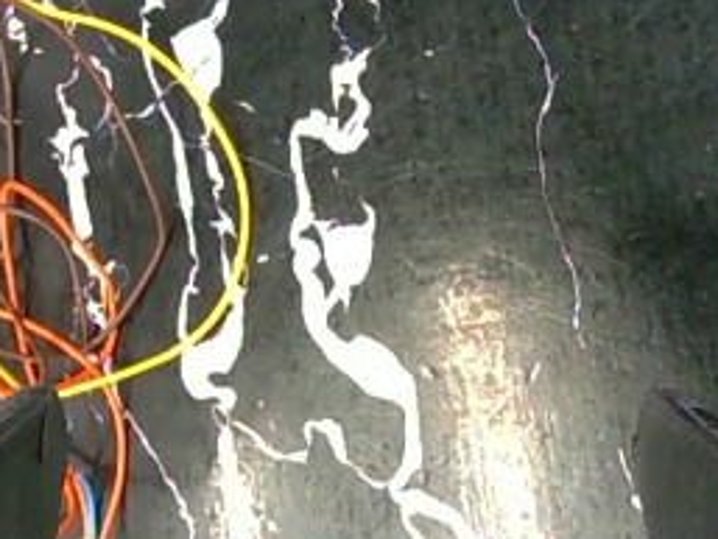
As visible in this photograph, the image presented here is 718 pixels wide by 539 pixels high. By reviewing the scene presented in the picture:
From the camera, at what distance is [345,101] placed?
0.820 ft

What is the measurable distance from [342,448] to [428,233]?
0.056 m

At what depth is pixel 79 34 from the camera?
286mm

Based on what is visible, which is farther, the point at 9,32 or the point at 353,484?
the point at 9,32

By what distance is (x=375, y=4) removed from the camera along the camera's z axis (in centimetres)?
24.4

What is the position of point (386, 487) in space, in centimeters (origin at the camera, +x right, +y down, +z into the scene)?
(0.6, 5.0, 25.3)

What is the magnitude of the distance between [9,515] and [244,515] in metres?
0.154

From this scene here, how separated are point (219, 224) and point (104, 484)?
0.081 metres

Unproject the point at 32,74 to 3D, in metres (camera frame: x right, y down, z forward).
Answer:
(-0.088, -0.053, 0.294)

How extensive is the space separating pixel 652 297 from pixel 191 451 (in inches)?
4.90

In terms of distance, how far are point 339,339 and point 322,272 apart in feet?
0.053

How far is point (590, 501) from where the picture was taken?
0.230 metres

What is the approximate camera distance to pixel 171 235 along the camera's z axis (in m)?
0.277

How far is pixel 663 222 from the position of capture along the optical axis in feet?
0.716

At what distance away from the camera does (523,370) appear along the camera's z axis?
0.772ft

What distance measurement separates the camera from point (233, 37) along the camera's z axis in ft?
0.862

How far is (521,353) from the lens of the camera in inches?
9.25

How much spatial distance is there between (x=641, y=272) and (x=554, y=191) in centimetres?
2.4

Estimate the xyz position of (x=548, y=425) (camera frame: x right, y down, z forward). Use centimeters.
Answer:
(4.0, 3.3, 23.3)
